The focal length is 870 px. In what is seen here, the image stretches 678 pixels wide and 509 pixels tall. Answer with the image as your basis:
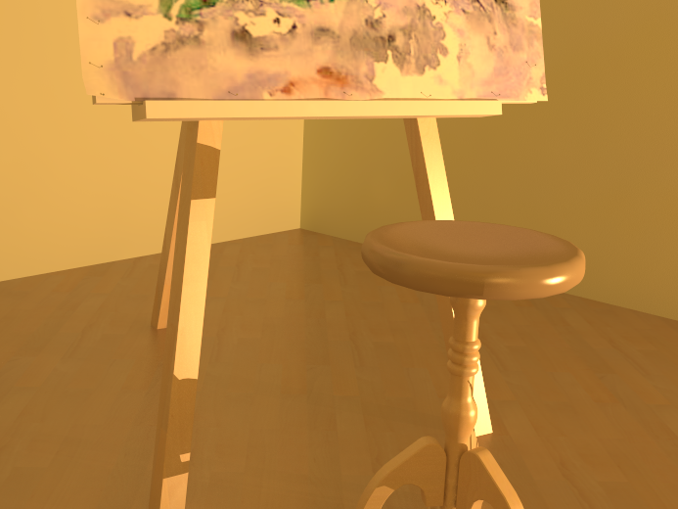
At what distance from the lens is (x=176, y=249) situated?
62.8 inches

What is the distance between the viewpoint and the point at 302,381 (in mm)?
2225

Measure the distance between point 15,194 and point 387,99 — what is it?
1717 millimetres

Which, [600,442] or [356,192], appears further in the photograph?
[356,192]

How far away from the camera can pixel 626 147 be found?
9.54 ft

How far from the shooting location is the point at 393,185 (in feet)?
11.8

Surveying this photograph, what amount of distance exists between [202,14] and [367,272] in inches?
74.4

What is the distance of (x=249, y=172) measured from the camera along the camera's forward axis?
146 inches

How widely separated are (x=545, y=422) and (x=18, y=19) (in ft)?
6.82

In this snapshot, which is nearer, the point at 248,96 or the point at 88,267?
the point at 248,96

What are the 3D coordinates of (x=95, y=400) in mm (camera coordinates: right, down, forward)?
(-574, 344, 2045)

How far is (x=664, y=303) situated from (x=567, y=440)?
1.13 metres

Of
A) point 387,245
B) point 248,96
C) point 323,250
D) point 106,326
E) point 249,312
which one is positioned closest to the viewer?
point 387,245

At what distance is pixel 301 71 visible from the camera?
1.61m

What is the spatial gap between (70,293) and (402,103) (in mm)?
1589

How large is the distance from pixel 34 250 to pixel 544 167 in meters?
1.84

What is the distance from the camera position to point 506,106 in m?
3.19

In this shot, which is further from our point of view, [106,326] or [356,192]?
[356,192]

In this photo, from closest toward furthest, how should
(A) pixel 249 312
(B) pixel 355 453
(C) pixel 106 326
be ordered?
(B) pixel 355 453 < (C) pixel 106 326 < (A) pixel 249 312

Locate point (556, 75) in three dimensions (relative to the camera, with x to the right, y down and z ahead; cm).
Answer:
(76, -63, 304)

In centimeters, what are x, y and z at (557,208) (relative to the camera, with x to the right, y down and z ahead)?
(78, -16, 312)

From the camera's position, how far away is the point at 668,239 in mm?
2862

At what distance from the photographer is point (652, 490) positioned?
1.76 m
